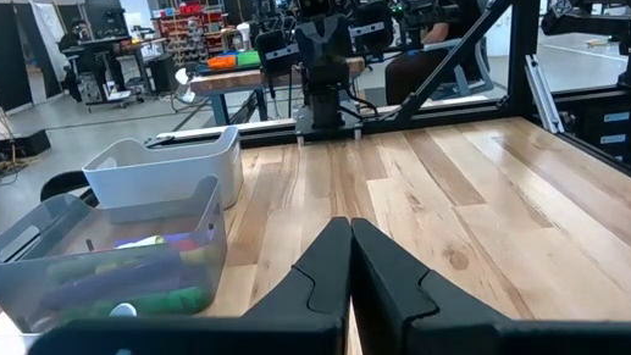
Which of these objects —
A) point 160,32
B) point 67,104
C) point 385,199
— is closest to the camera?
point 385,199

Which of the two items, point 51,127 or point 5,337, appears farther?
point 51,127

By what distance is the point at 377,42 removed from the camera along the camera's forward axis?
547mm

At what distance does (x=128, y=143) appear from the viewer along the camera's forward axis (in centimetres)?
61.5

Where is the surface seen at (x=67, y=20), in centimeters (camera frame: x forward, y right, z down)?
(396.7, -251.3, -159.7)

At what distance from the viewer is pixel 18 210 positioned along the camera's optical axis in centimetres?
258.6

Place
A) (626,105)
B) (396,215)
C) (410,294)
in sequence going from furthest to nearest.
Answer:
1. (626,105)
2. (396,215)
3. (410,294)

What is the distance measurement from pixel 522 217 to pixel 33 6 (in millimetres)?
4792

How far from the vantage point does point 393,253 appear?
0.083m

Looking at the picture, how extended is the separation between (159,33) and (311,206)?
4.166 metres

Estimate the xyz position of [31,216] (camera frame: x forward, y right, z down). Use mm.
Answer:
(401, -289, 40)

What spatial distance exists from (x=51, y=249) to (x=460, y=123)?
65.8cm

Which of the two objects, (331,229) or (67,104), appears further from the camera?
(67,104)

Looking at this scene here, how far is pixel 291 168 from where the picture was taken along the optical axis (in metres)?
0.636

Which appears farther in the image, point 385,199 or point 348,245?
point 385,199

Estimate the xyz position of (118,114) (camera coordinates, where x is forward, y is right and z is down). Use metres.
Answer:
(3.942, -1.965, -0.636)

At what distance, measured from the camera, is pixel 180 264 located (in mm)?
341

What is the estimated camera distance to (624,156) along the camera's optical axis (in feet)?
2.464

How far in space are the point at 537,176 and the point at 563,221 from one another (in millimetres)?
113

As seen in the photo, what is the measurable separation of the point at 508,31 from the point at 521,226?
1.632 feet

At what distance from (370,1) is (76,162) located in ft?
11.126

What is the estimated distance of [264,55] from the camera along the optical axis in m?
0.555

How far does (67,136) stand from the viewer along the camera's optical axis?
3918 millimetres
